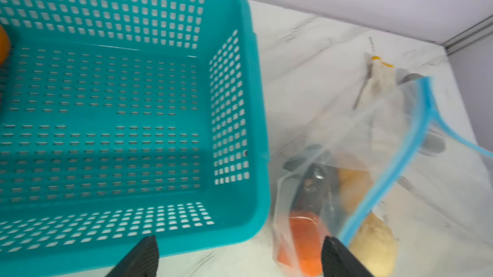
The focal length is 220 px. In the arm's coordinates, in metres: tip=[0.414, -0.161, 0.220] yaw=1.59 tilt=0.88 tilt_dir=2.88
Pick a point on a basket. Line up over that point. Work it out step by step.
Basket: at (253, 102)
Going straight down, the gripper lands at: (202, 236)
Offset right in the image ~ 0.045 m
Offset up in the image ~ 0.115 m
Image right, in the arm's axes = (cos(yaw), sin(yaw)) = (cos(1.59), sin(1.59)) = (-0.019, 1.000)
Image up, in the arm's axes = (-sin(yaw), cos(yaw)) = (-1.000, -0.019)
Move = offset right * image right + offset up * image up = 0.045 * (-0.019, 1.000) + 0.115 * (-1.000, -0.019) = (-0.116, 0.043) m
Goal = tip + move = (0.414, -0.161) + (-0.116, 0.043) = (0.298, -0.118) m
Distance to move = sqrt((-0.116)**2 + 0.043**2) = 0.124 m
Lined up to begin with (within 0.02 m)? 0.124 >= 0.02, so no
